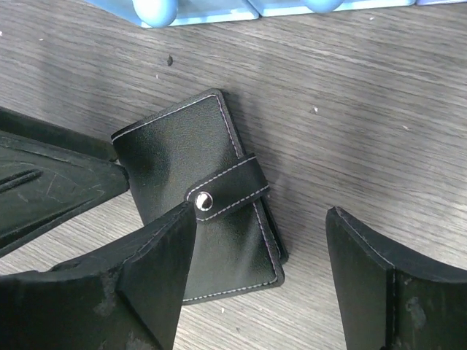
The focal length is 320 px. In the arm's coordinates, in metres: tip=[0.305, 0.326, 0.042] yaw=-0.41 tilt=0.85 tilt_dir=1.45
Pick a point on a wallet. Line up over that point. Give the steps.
Wallet: pixel (196, 182)
Going straight down, the gripper lands at: (265, 208)
Error right in the picture: about -0.036 m
Error up in the picture: about 0.012 m
Picture right, in the arm's axes = (cos(yaw), sin(yaw)) = (cos(-0.41), sin(-0.41)) = (0.917, -0.399)
Picture up, in the arm's axes = (-sin(yaw), cos(yaw)) = (0.399, 0.917)
Move = error right * picture right + error up * picture up = -0.036 * (0.917, -0.399) + 0.012 * (0.399, 0.917) = (-0.028, 0.025) m
New position = tip + move = (0.305, 0.326) + (-0.028, 0.025) = (0.277, 0.351) m
Length of the move = sqrt((-0.028)^2 + 0.025^2) = 0.038 m
Lined up before moving (within 0.02 m)? 0.038 >= 0.02, so no
